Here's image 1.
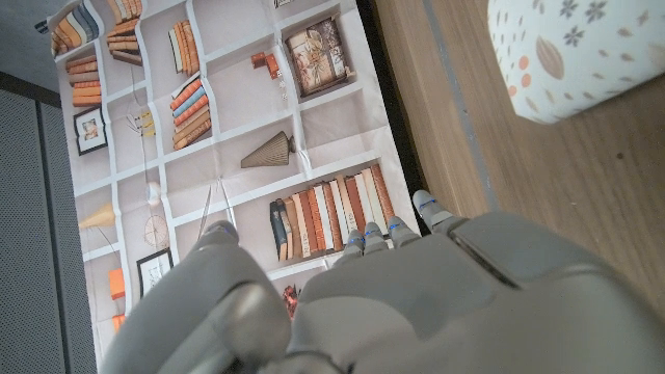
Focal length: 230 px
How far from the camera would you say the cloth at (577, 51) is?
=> About 10.2 cm.
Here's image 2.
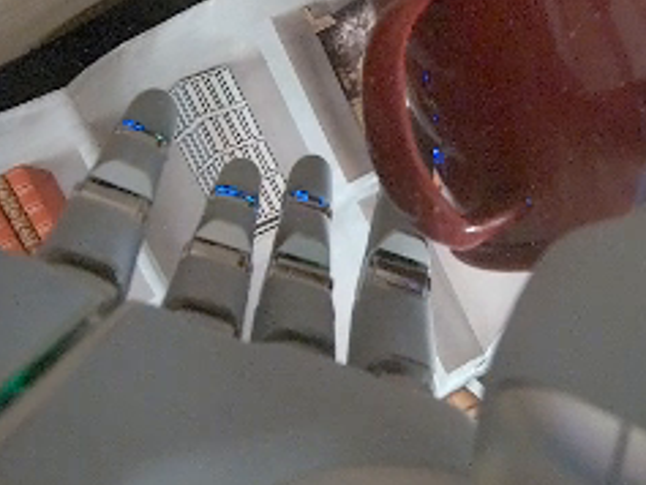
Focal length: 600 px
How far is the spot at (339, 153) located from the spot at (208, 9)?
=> About 15.2 cm.
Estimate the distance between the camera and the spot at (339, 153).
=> About 52.8 cm.
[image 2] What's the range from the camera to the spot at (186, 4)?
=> About 53.5 cm.
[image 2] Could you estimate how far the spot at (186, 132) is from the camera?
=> About 50.7 cm.
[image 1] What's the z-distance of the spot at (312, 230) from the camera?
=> About 48.5 cm.
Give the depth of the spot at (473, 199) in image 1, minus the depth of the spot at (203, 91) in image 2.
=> -21.4 cm.
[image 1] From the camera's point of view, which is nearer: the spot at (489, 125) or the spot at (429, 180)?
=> The spot at (489, 125).
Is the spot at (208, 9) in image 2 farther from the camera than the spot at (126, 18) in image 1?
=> No.
